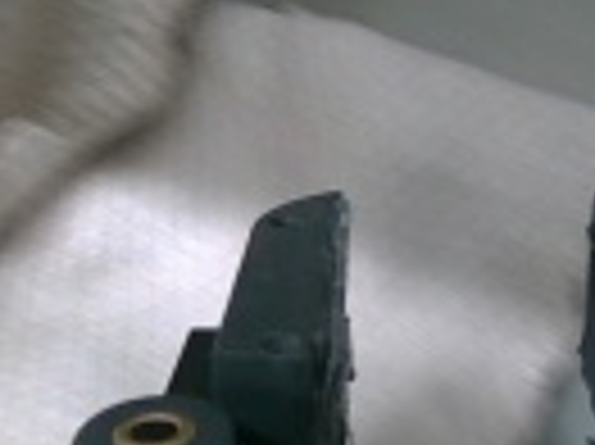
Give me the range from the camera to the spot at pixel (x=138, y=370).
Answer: 0.123m.
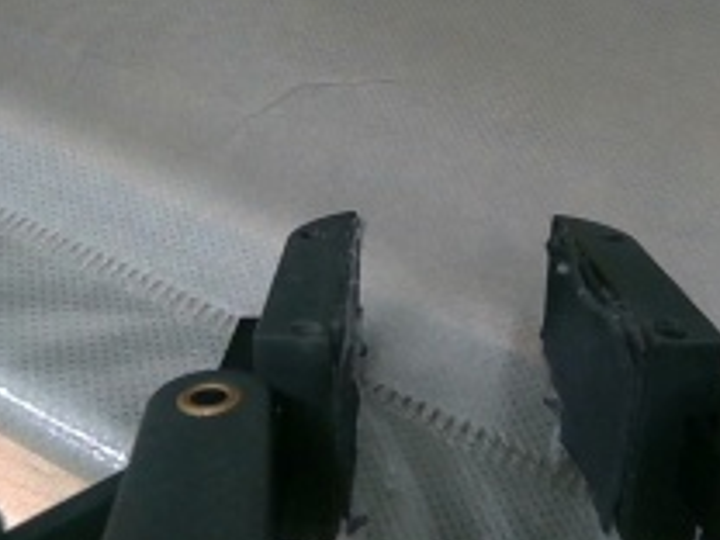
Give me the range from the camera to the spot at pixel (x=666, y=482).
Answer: 0.070m.
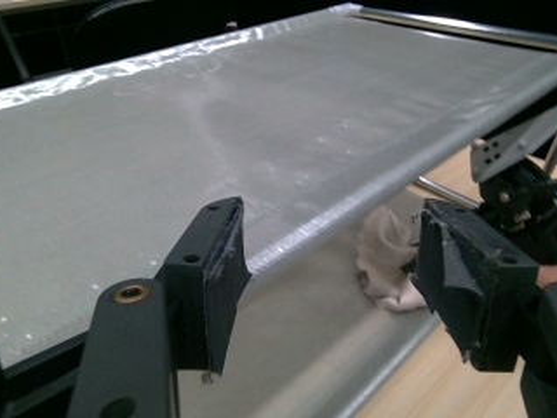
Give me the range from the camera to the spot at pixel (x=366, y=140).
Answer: 0.217m.
